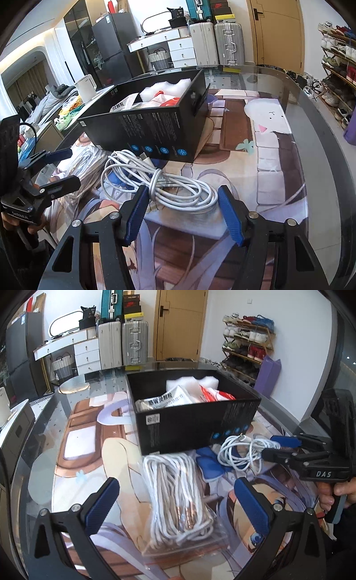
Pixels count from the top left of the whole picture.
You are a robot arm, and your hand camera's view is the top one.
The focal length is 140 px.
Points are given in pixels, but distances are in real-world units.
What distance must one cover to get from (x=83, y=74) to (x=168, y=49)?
206.0 cm

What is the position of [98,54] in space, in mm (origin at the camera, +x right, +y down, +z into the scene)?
(-1553, -1781, 1934)

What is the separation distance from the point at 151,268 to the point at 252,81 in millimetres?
440

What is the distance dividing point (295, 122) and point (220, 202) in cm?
19.8

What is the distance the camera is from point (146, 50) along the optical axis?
2.008 metres

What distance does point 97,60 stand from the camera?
2024 mm

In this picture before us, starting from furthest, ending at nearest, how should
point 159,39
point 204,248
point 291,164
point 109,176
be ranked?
point 159,39 → point 109,176 → point 291,164 → point 204,248

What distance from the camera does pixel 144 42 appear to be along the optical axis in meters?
1.605

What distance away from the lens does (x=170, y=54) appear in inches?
66.22

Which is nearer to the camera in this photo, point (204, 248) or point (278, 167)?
point (204, 248)

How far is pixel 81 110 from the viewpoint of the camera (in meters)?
0.861

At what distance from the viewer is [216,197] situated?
0.383 ft

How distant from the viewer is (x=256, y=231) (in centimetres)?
5.4

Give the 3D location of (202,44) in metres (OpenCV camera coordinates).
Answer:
(0.292, -1.311, 1.440)

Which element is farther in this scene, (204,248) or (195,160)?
(195,160)

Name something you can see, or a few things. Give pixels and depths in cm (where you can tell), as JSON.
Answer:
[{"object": "table", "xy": [279, 155], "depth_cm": 13.7}, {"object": "loose white charging cable", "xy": [158, 180]}]

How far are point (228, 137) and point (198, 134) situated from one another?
0.043 m

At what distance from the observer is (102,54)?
1871 mm
